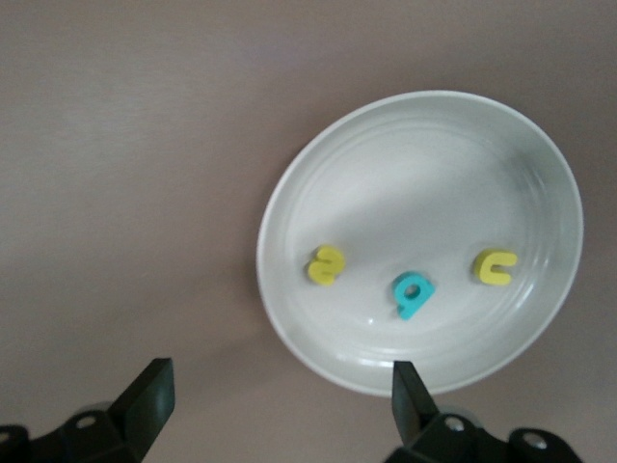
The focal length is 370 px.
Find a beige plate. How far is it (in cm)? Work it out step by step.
Position in the image: (424, 126)
Edge pixels: (256, 252), (583, 234)
Size in the image = sqrt((583 - 256)^2 + (252 - 234)^2) = 327 px
Real size: about 19.5 cm
Depth = focal length * real size / size in the image = 370 * 19.5 / 327 = 22.1 cm
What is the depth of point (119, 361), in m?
0.269
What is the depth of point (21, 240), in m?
0.238
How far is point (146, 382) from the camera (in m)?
0.127
